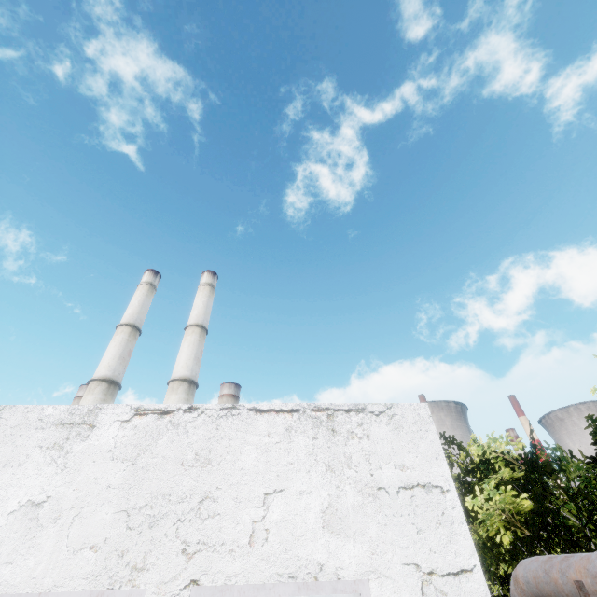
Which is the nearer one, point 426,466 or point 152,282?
point 426,466

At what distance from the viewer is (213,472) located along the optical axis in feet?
18.0

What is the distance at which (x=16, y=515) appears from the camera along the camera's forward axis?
492 cm

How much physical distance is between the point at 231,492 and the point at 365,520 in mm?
2365

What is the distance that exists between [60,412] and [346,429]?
5.83 meters

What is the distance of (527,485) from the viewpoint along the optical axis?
31.0ft

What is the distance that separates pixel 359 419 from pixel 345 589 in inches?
103

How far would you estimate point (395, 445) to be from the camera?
5.98m

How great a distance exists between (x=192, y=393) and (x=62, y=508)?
23.1 metres

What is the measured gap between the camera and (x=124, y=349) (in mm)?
29094

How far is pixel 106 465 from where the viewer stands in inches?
215

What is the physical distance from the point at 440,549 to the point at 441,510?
564mm

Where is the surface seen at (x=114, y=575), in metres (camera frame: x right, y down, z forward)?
(-2.78, 4.17, 4.50)

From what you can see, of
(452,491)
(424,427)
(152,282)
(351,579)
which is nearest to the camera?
(351,579)

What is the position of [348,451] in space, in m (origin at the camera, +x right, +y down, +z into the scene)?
(0.98, 3.01, 5.85)

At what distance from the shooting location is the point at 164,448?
5715mm

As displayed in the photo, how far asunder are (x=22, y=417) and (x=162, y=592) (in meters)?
4.30

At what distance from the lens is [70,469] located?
5395mm

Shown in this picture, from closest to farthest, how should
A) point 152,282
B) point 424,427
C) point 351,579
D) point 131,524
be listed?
point 351,579 < point 131,524 < point 424,427 < point 152,282

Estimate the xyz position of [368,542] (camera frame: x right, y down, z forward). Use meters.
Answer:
(1.16, 4.03, 4.93)

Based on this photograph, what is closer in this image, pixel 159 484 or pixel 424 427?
pixel 159 484

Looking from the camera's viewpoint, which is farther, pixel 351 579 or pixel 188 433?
pixel 188 433

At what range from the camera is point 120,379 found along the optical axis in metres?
27.8
